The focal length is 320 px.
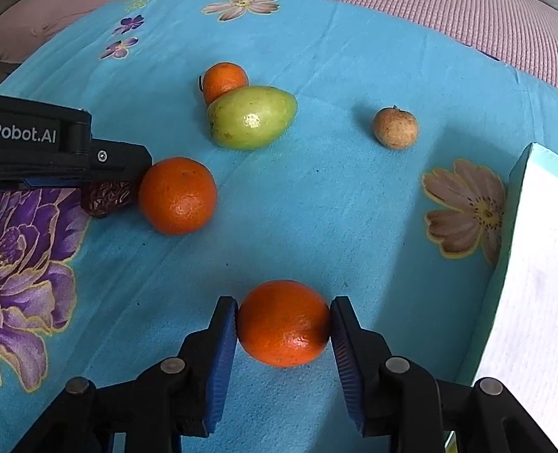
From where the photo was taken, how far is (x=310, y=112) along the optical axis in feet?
0.63

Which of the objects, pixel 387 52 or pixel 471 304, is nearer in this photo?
pixel 471 304

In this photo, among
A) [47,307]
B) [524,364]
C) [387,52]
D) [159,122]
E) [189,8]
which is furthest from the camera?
[189,8]

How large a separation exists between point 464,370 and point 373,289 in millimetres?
54

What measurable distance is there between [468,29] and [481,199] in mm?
267

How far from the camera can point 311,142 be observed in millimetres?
179

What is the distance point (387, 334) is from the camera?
0.12 meters

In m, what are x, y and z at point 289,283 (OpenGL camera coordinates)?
(0.004, -0.021, -0.117)

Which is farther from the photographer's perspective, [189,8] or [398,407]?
[189,8]

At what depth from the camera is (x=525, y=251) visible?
0.13 m

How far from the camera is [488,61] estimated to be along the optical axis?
0.725ft

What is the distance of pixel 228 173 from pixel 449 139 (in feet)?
0.45

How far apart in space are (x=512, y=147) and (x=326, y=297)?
0.541ft

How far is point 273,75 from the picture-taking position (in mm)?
213

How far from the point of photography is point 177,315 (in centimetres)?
13.1

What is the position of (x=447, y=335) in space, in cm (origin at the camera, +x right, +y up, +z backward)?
(7.3, -4.7, -11.9)

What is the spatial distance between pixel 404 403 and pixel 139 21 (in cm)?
40.8

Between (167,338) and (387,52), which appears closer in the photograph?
(167,338)

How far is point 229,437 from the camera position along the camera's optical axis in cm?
10.5

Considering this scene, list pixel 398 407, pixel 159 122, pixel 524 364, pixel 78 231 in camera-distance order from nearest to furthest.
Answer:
1. pixel 398 407
2. pixel 524 364
3. pixel 78 231
4. pixel 159 122

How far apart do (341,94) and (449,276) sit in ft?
0.44

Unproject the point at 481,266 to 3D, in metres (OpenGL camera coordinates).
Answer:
(0.099, -0.020, -0.134)

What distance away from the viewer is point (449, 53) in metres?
0.22
